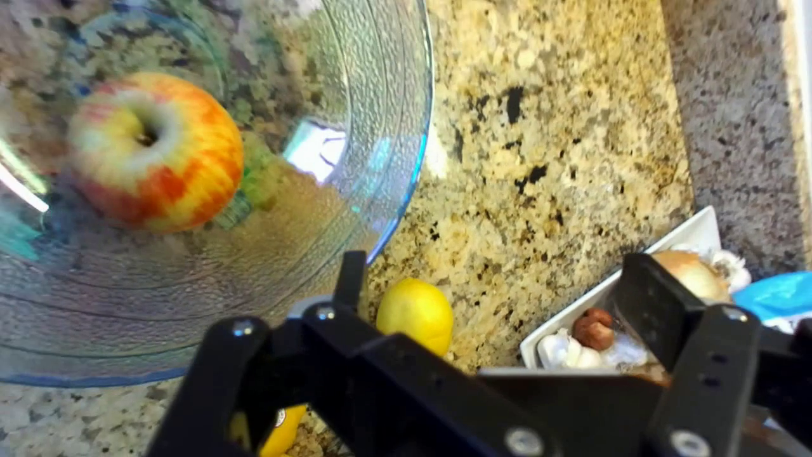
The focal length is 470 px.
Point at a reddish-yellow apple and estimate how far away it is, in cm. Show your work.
Pixel: (155, 152)
Edge pixels: (155, 72), (155, 231)
Size in the image = 231 - 72 = 159 px
Real size: about 8.0 cm
Distance = focal length * real size / size in the image = 470 * 8.0 / 159 = 23.6 cm
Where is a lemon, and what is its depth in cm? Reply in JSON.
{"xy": [415, 314], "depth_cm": 33.3}
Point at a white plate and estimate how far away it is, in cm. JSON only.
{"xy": [704, 231], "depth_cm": 50.0}
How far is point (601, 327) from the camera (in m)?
0.431
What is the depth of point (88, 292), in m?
0.248
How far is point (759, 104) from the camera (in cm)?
41.5
